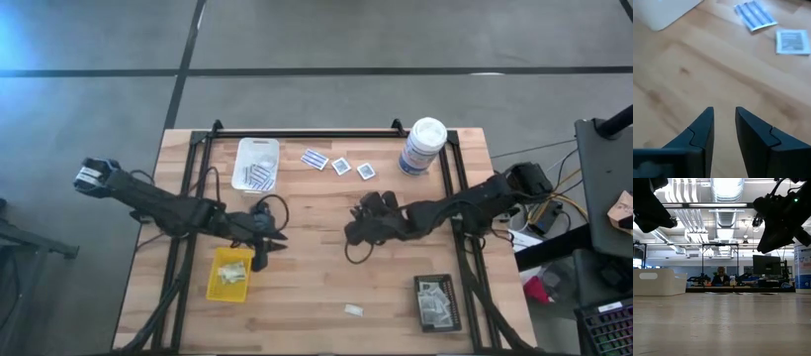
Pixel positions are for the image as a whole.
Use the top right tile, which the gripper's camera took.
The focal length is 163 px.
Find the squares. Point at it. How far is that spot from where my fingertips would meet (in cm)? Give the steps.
Where the fingertips would meet: pixel (728, 116), depth ≈ 10.9 cm
Squares: pixel (792, 42), depth ≈ 27.8 cm
Ahead = object depth - fingertip depth = 27.8 - 10.9 = 16.9 cm
Right of the fingertips ≈ 12.8 cm
Down from the fingertips ≈ -9.8 cm
Straight-line distance = sqrt(ahead^2 + right^2 + down^2) = sqrt(16.9^2 + 12.8^2 + (-9.8)^2) = 23.4 cm
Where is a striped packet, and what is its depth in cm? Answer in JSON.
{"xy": [756, 14], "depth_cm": 32.8}
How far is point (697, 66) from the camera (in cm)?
28.3
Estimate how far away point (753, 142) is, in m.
0.076
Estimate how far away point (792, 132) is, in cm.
20.7
